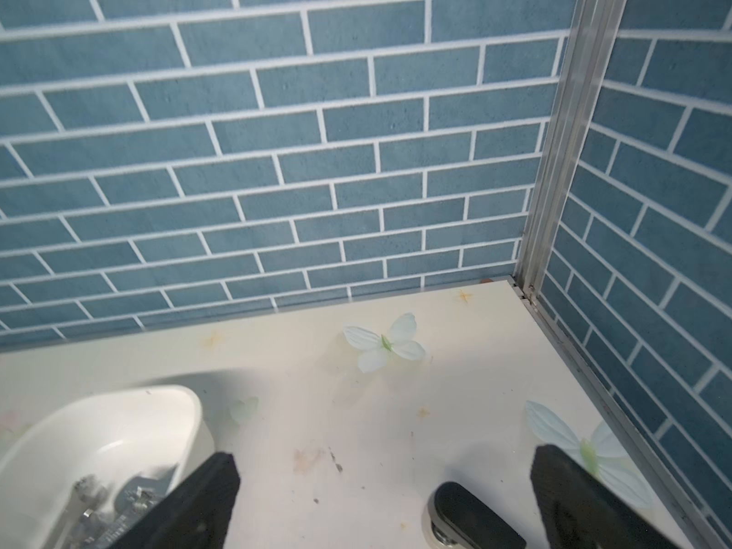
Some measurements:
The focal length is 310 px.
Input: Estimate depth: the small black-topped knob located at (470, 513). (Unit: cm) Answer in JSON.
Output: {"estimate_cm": 21.1}
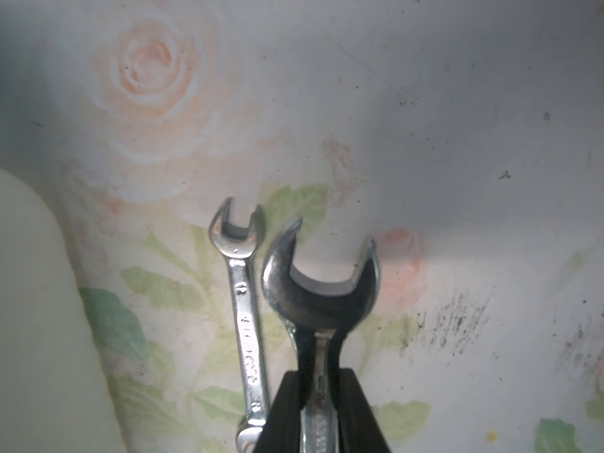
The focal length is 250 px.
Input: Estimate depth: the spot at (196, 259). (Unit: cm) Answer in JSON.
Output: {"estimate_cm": 14.2}
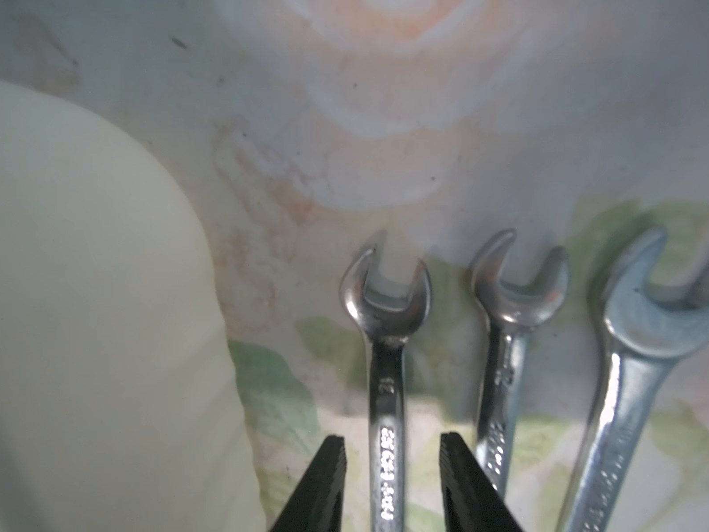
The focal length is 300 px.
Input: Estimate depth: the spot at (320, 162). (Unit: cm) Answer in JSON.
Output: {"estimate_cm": 8.5}
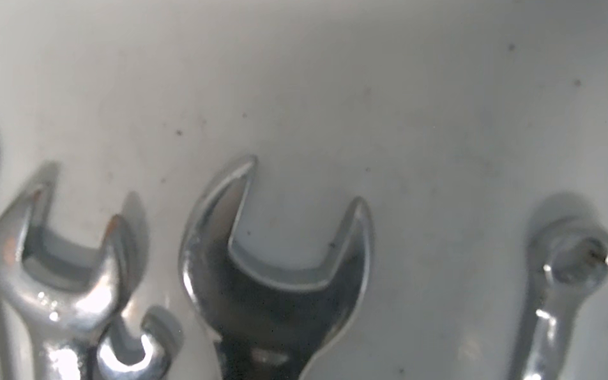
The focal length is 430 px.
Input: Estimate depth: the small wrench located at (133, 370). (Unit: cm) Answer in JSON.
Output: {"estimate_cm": 8.6}
